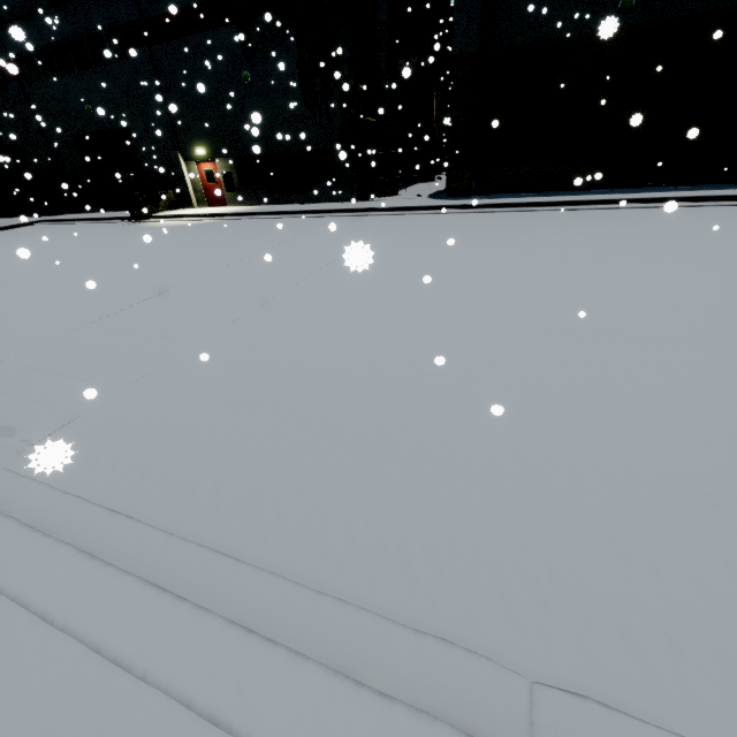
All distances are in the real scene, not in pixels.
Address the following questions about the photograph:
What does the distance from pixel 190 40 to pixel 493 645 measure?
24816 mm

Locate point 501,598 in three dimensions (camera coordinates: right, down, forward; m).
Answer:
(0.82, 1.42, 2.28)

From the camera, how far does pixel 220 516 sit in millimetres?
2994

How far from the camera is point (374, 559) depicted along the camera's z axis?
8.41ft

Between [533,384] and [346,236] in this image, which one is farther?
[346,236]

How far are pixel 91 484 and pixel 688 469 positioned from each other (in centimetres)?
519

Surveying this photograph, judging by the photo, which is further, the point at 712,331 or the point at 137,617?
the point at 712,331

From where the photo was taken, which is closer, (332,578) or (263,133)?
(332,578)

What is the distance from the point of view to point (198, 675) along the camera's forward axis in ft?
5.96

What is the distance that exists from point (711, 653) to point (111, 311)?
9580 mm

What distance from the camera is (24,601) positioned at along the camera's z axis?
221 centimetres

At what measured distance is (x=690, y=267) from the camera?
6996mm

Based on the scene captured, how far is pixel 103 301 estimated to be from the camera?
8.37 meters

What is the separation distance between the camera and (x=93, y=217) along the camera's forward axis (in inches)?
887

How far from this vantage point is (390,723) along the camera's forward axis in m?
1.61

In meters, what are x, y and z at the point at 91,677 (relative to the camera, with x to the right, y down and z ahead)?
(-1.40, 1.57, 1.87)

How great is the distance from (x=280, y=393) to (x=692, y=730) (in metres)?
4.01

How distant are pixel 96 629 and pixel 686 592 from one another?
343 cm

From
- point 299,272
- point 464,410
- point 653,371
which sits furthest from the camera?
point 299,272

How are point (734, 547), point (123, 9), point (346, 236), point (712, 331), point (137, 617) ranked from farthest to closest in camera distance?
point (123, 9)
point (346, 236)
point (712, 331)
point (734, 547)
point (137, 617)

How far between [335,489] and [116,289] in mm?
8940

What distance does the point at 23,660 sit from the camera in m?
1.96

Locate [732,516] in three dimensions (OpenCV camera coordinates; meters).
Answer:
(2.59, 1.05, 2.62)
